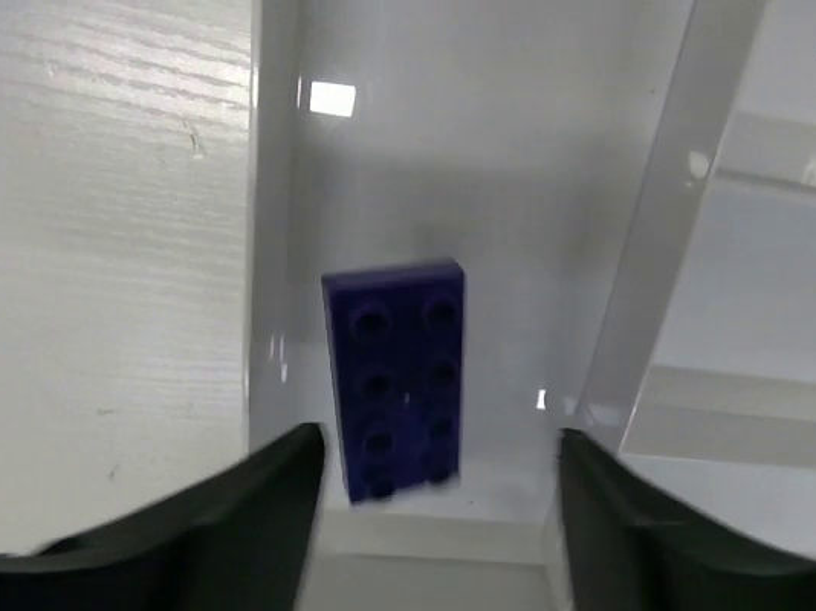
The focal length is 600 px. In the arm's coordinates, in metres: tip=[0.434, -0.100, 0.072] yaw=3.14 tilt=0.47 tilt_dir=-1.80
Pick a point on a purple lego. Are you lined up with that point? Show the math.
Purple lego: pixel (395, 320)
Spot straight below the gripper: (434, 439)
Error right in the image ≈ -0.008 m
Error up in the image ≈ 0.031 m
Image right, in the arm's axes = (cos(yaw), sin(yaw)) = (cos(3.14), sin(3.14)) = (-1.000, 0.002)
Image up, in the arm's axes = (-sin(yaw), cos(yaw)) = (-0.002, -1.000)
Move = error right × image right + error up × image up = -0.008 × (-1.000, 0.002) + 0.031 × (-0.002, -1.000) = (0.008, -0.031) m
New position = tip + move = (0.434, -0.100) + (0.008, -0.031) = (0.442, -0.131) m
Distance to move = √(0.008² + (-0.031)²) = 0.032 m
Lined up (within 0.02 m)? 0.032 ≥ 0.02, so no
